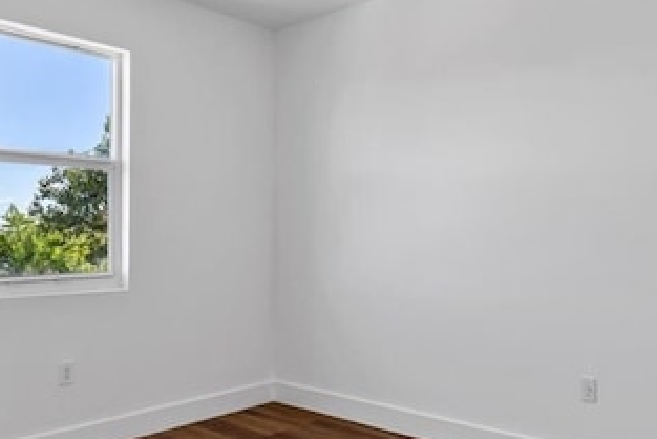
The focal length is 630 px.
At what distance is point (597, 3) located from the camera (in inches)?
118

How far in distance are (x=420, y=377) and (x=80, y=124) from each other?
8.09 ft

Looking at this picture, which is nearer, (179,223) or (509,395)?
(509,395)

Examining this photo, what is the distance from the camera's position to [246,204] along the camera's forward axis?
14.5 ft

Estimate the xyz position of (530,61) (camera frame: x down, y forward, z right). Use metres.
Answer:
(-0.83, 3.25, 1.05)

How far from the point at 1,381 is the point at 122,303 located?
2.43 ft

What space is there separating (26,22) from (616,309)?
3.30 meters

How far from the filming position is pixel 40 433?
10.9 ft

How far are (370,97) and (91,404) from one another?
96.3 inches

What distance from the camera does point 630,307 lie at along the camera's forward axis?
2918mm

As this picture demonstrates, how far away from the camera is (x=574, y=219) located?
3092mm

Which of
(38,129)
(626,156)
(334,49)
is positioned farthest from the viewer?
(334,49)

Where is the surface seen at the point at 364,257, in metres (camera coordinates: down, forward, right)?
(0.23, 4.01, 0.23)

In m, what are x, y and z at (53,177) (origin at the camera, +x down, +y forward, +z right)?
(-0.24, 3.54, -1.54)

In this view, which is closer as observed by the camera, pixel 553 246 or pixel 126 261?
pixel 553 246

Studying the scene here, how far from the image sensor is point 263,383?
4.50 m

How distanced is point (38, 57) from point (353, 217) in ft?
6.80

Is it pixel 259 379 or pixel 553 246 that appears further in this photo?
pixel 259 379

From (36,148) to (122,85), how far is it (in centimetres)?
64

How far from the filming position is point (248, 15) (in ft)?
14.0

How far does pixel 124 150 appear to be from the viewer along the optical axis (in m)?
3.77

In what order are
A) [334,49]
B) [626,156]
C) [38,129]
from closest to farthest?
[626,156] → [38,129] → [334,49]

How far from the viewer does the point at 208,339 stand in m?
4.16
